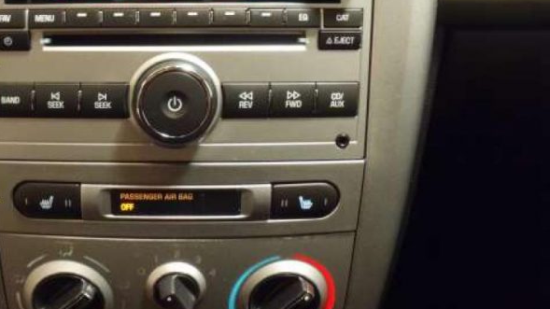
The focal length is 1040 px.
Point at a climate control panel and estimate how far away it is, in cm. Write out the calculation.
Pixel: (176, 295)
Edges: (7, 295), (344, 295)
Span in pixels = 344 - 7 = 337 px
Physical span ≈ 17.0 cm
Depth = focal length × physical span / span in pixels = 1040 × 17.0 / 337 = 52.5 cm
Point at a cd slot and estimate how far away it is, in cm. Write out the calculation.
Pixel: (175, 38)
Edges: (42, 40), (305, 38)
Span in pixels = √((305 - 42)² + (40 - 38)²) = 263 px
Physical span ≈ 12.3 cm
Depth = focal length × physical span / span in pixels = 1040 × 12.3 / 263 = 48.6 cm
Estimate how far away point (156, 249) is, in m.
0.520
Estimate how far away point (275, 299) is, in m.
0.523
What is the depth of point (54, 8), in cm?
48.3
